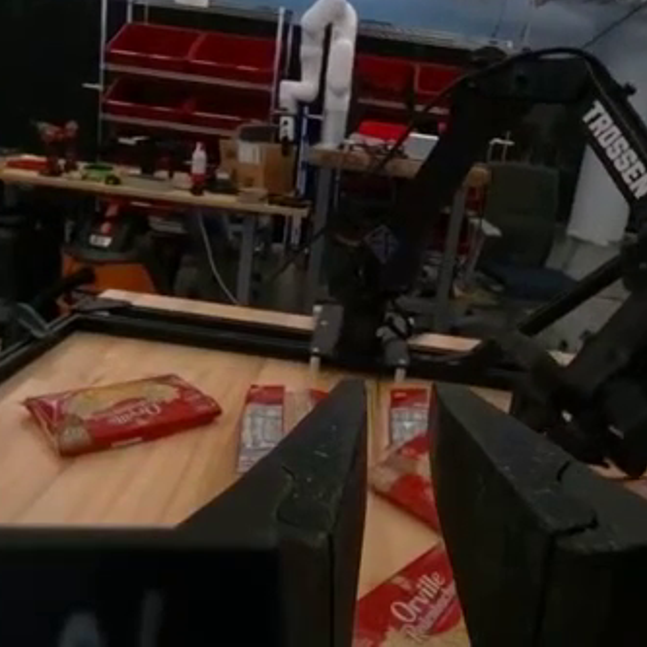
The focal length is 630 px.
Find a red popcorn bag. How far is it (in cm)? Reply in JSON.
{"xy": [103, 416], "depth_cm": 57.4}
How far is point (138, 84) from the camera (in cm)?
361.6
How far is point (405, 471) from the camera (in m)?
0.569
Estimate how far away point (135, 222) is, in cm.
290.5
